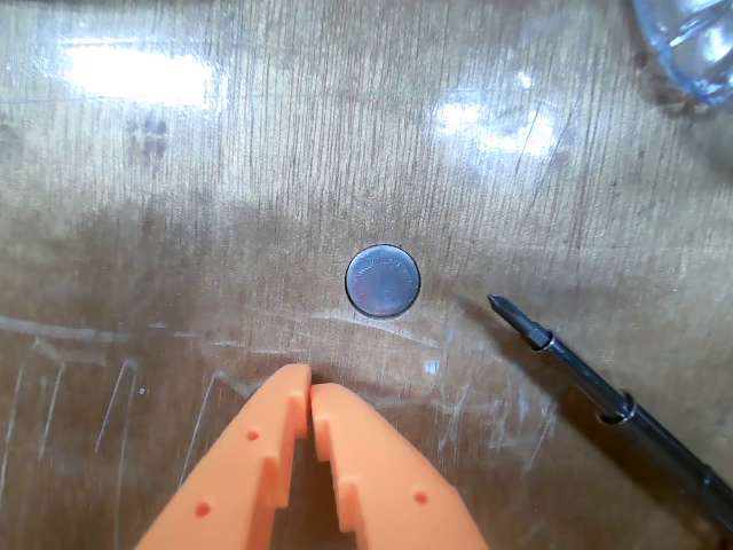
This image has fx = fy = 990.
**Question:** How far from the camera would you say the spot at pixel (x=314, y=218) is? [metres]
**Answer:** 0.157

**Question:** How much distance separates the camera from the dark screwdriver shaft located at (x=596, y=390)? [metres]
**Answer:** 0.156

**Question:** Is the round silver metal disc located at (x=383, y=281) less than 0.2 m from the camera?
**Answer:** yes

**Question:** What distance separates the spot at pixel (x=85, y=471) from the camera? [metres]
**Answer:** 0.161

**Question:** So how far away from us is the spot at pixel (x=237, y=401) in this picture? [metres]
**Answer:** 0.161

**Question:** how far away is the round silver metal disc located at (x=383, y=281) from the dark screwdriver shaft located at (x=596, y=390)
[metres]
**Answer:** 0.038

